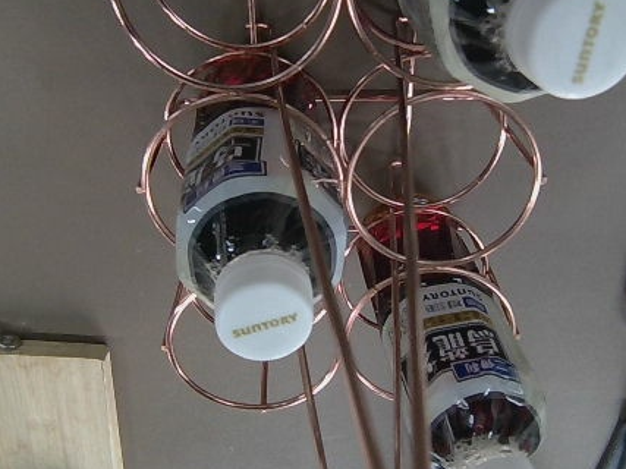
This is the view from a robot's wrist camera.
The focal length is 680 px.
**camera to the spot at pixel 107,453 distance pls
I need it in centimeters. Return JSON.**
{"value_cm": 55}

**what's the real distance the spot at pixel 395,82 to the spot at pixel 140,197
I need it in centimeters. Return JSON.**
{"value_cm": 17}

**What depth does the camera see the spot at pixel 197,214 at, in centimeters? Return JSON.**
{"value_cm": 26}

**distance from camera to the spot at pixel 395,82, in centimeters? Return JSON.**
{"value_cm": 39}

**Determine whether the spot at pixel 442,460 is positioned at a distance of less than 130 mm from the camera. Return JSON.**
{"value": false}

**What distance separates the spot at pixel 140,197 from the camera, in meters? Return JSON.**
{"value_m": 0.43}

